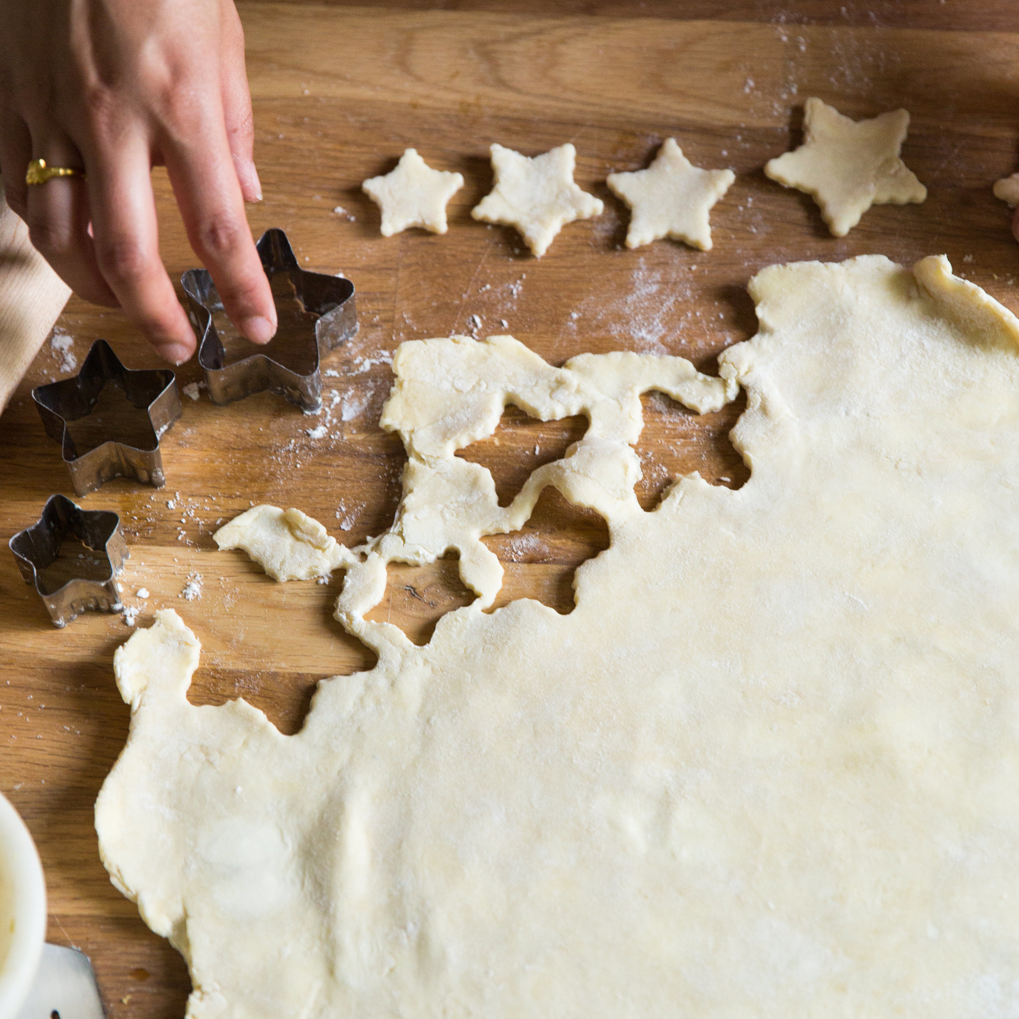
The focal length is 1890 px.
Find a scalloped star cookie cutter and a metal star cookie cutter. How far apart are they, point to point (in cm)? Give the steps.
Scalloped star cookie cutter: at (109, 418), depth ~ 53.8 cm
Metal star cookie cutter: at (262, 363), depth ~ 54.1 cm
Offset across the image ~ 4.6 cm
Depth offset = 54.1 - 53.8 = 0.3 cm
Distance = sqrt(offset across the image**2 + depth offset**2) = sqrt(4.6**2 + 0.3**2) = 4.6 cm
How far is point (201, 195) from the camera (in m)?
0.508
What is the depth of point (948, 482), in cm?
52.7
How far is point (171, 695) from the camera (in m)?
0.496
